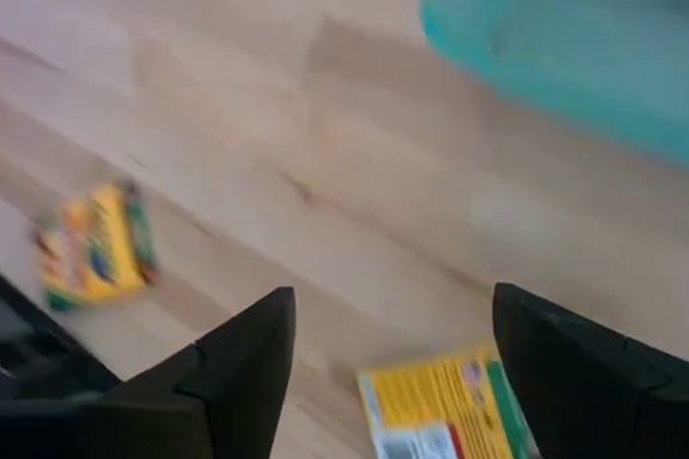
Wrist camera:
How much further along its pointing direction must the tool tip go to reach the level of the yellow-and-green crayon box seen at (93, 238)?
186 millimeters
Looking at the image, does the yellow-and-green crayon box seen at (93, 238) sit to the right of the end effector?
no
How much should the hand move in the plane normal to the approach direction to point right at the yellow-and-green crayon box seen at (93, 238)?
left 198 millimeters, then down 53 millimeters
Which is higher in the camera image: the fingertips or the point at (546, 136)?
the point at (546, 136)
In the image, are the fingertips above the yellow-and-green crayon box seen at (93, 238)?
no
